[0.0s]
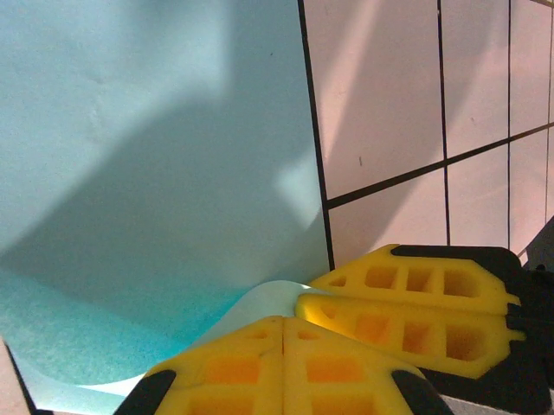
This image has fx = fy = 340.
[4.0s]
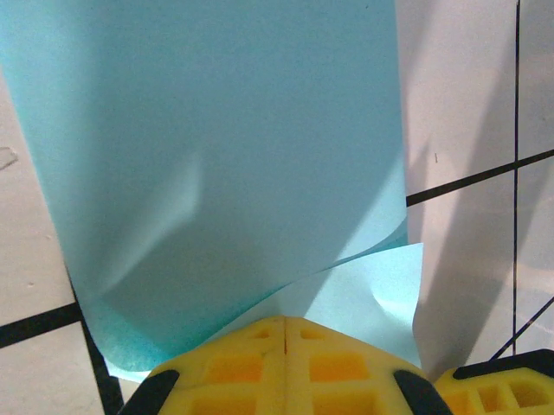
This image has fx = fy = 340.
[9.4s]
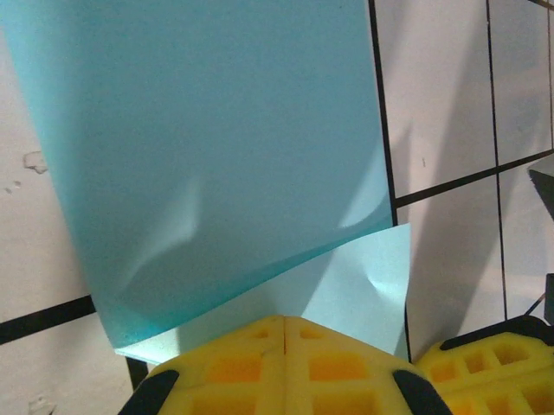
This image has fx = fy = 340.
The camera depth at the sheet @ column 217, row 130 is 87 millimeters.
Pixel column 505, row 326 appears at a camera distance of 134 millimeters.
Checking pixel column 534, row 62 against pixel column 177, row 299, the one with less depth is pixel column 177, row 299.
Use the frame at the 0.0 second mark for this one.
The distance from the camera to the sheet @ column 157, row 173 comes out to 91 millimeters.
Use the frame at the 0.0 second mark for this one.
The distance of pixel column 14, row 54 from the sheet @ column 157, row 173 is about 38 millimeters.
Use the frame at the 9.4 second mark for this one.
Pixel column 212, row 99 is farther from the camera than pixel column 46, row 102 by 21 millimeters.
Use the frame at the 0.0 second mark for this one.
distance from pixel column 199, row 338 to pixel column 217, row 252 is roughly 26 millimeters
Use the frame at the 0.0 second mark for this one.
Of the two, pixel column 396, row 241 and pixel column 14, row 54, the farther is pixel column 396, row 241.
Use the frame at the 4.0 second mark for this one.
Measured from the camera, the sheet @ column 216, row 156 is 80 millimeters away.
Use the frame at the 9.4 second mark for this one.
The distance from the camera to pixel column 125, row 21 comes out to 73 millimeters.
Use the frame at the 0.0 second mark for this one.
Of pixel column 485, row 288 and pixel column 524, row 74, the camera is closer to pixel column 485, row 288.
